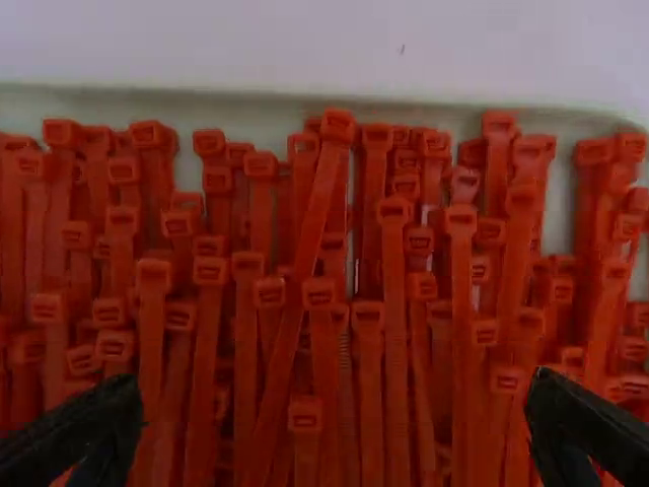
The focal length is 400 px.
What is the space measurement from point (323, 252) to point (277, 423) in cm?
4.9

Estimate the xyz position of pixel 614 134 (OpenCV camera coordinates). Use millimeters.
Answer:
(91, -36, 126)

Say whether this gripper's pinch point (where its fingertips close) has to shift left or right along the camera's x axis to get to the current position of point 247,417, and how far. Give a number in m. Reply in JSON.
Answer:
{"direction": "left", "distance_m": 0.024}

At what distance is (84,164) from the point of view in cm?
11.9

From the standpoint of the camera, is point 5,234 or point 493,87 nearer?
point 5,234

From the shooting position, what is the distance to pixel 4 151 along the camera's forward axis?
0.119 meters

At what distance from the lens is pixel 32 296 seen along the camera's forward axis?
0.101m

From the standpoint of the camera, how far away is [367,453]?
4.32 inches

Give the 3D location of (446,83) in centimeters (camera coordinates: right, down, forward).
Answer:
(3.9, -5.6, 13.5)

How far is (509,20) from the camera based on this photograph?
0.139 metres

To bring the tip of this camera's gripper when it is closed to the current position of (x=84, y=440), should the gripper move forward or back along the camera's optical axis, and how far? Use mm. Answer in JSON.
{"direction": "back", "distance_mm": 21}

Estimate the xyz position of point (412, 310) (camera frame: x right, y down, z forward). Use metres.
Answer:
(0.022, 0.018, 0.113)

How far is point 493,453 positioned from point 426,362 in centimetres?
3.2

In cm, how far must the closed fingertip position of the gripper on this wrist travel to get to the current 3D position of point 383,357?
2.3

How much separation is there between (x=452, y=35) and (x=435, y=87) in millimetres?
21

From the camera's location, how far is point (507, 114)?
121 millimetres

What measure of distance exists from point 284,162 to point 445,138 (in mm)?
50

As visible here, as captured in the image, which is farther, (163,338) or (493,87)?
(493,87)

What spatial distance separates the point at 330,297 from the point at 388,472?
53mm

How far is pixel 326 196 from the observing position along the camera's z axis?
0.116m

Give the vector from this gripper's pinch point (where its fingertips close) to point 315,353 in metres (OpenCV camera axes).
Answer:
(-0.005, -0.006, 0.013)

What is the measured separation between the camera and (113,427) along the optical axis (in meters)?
0.082

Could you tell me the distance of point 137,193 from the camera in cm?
11.8

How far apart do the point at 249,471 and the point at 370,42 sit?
139 millimetres
